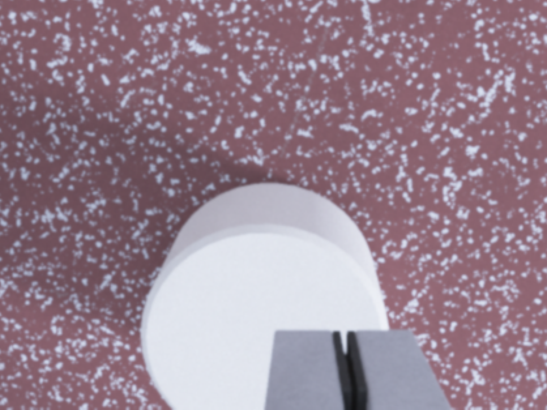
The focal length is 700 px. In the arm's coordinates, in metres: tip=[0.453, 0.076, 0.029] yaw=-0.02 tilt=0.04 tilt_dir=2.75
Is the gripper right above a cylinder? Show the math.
Cylinder: pixel (252, 291)
Spot straight below the gripper: (333, 324)
Error right in the picture ≈ -0.015 m
Error up in the picture ≈ 0.007 m
Picture right, in the arm's axes = (cos(yaw), sin(yaw)) = (cos(-0.02), sin(-0.02)) = (1.000, -0.020)
Picture up, in the arm's axes = (-sin(yaw), cos(yaw)) = (0.020, 1.000)
Move = error right × picture right + error up × picture up = -0.015 × (1.000, -0.020) + 0.007 × (0.020, 1.000) = (-0.015, 0.007) m
New position = tip + move = (0.453, 0.076) + (-0.015, 0.007) = (0.438, 0.083) m
Length of the move = √((-0.015)² + 0.007²) = 0.017 m
Lined up (within 0.02 m)? 0.017 < 0.02, so yes
